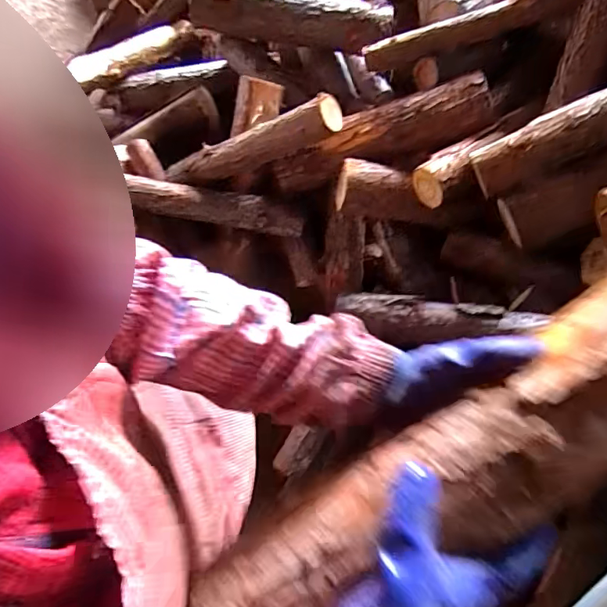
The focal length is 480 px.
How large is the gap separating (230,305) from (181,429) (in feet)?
0.768

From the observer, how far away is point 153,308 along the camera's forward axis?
33.7 cm

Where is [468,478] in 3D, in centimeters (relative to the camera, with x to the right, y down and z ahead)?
(11.1, 11.8, 32.4)

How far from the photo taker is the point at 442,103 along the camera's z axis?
1.063 metres

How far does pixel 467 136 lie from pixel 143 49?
3.631 ft

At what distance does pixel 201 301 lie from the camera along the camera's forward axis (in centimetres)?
36.0

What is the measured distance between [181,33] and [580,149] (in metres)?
1.240

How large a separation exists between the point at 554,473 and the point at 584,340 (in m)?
0.095

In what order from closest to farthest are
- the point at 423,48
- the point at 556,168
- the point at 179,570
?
the point at 179,570, the point at 556,168, the point at 423,48

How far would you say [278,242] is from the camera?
4.343ft

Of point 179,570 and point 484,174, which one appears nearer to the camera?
point 179,570

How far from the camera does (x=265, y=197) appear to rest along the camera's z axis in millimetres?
1254

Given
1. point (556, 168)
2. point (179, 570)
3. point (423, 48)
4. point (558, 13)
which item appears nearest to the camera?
point (179, 570)

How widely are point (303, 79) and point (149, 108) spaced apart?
465mm

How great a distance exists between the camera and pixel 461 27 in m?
1.096

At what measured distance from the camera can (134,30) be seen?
154.2 cm

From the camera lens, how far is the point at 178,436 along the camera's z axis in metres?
0.520

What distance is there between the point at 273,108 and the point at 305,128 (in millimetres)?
233

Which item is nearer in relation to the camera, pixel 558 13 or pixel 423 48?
pixel 558 13

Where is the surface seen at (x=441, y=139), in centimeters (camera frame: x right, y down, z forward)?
(32.3, -38.4, 112.3)

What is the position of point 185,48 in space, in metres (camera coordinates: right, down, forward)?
(-0.376, -0.817, 1.534)

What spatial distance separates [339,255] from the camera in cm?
131.4
